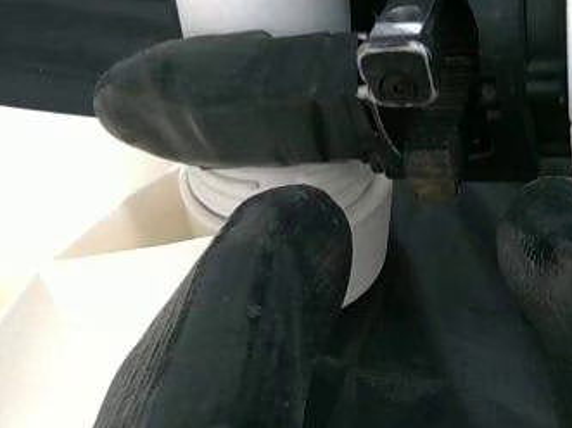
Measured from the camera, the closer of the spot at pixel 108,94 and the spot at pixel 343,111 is the spot at pixel 343,111.
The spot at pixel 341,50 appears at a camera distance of 11.6 centimetres.
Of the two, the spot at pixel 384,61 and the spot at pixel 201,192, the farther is the spot at pixel 201,192.
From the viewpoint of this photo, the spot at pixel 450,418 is 16.7 centimetres away.
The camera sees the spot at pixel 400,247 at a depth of 20.2 centimetres.
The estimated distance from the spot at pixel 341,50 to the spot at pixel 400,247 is 9.6 centimetres.
